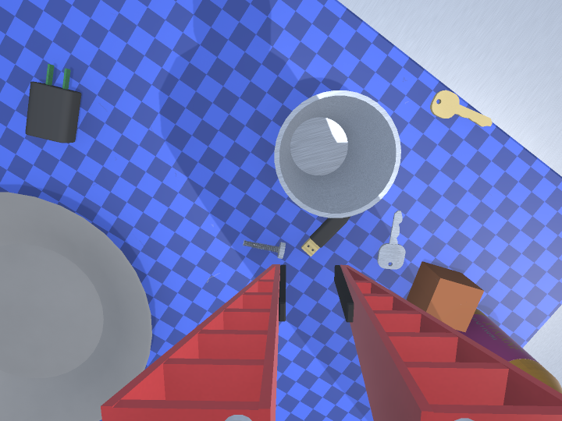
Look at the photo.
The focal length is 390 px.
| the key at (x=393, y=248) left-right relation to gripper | right |
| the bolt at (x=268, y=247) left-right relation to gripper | left |
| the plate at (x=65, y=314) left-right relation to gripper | left |
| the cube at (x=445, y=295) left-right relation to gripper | right |
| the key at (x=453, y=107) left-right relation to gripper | right |
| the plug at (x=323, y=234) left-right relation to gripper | right |
